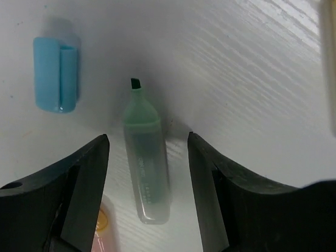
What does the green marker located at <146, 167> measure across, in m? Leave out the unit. 0.025
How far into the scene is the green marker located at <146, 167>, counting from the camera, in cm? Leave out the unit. 15.5
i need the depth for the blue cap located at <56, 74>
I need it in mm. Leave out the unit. 132
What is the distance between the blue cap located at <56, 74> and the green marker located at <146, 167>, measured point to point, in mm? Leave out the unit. 78
